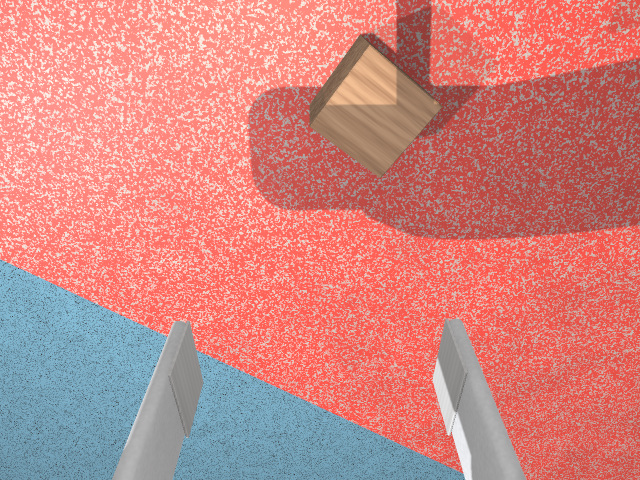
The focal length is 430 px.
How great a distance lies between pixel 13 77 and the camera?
0.267 meters

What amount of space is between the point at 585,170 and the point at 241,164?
241 millimetres

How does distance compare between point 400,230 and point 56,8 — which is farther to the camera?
point 400,230

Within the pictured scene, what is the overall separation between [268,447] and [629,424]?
162.3 centimetres

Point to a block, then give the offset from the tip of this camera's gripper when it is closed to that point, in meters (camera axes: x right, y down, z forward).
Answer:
(371, 108), offset (0.028, -0.097, 0.125)

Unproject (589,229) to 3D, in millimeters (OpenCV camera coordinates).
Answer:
(205, -8, 330)

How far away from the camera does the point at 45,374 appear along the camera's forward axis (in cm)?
157.8

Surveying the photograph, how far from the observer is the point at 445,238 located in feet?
1.088

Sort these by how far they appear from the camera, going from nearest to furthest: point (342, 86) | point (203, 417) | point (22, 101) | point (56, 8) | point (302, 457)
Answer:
point (342, 86) → point (56, 8) → point (22, 101) → point (203, 417) → point (302, 457)

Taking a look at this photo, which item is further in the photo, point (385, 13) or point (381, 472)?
point (381, 472)

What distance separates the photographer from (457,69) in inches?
10.59

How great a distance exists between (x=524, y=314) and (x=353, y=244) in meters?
0.166

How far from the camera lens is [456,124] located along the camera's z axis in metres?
0.287

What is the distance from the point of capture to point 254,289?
0.353 metres

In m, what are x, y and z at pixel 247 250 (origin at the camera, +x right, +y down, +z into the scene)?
(-0.056, 0.008, 0.334)

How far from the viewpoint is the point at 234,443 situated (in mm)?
1804

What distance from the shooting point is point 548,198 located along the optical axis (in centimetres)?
31.6

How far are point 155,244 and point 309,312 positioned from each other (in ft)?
0.443
